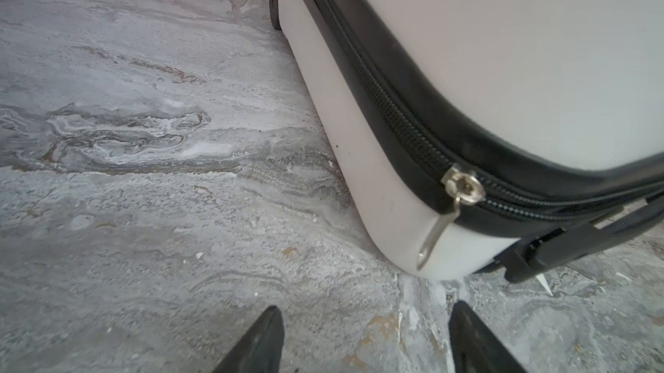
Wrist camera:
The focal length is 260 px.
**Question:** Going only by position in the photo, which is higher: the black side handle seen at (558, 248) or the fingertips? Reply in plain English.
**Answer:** The black side handle seen at (558, 248) is higher in the photo.

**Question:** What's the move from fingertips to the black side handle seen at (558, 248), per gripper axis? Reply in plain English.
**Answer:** 3.5 inches right, 0.1 inches up and 1.2 inches forward in the gripper frame.

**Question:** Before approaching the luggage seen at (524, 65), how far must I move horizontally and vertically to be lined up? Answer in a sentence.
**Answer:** Slide 1.7 inches right and 3.1 inches up.

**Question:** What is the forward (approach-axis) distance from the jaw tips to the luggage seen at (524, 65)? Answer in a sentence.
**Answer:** It's 0.4 inches.

